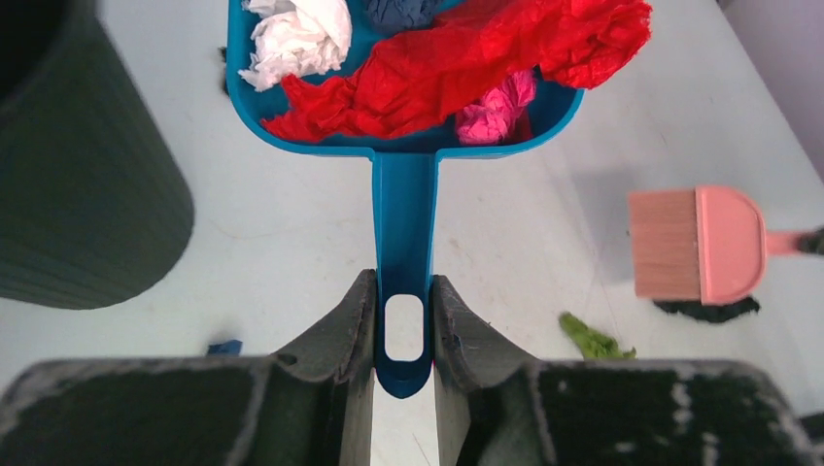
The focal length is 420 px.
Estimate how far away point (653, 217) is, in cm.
44.2
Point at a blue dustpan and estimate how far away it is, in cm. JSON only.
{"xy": [404, 157], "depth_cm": 12.9}
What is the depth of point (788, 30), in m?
0.70
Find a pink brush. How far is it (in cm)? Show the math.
Pixel: (704, 245)
Opposite edges: (718, 186), (725, 302)
Span in pixels = √((725 − 718)² + (302 − 186)²) = 116 px
Actual span ≈ 11.4 cm
Depth = focal length × actual span ÷ span in pixels = 420 × 11.4 ÷ 116 = 41.3 cm
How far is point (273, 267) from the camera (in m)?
0.45
